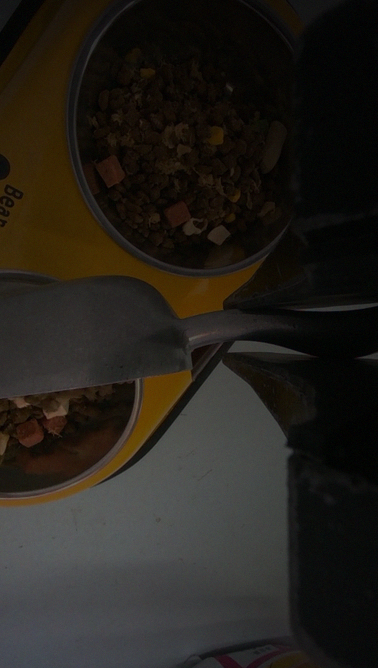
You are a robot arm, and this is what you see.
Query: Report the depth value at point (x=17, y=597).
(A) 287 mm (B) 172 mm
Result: (A) 287 mm
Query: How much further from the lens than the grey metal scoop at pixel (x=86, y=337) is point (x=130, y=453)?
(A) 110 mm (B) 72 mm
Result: (A) 110 mm
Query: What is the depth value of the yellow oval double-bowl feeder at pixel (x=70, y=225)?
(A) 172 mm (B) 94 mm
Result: (A) 172 mm
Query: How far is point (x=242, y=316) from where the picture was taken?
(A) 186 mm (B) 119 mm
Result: (B) 119 mm
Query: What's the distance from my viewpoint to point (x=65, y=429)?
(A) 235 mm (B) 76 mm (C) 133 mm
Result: (A) 235 mm
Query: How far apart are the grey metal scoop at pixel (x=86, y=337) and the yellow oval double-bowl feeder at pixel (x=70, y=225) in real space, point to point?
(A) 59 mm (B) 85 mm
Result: (B) 85 mm
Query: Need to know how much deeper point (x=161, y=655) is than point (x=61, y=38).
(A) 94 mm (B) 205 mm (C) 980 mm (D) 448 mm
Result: (B) 205 mm
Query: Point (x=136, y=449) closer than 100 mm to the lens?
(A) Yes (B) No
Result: (B) No
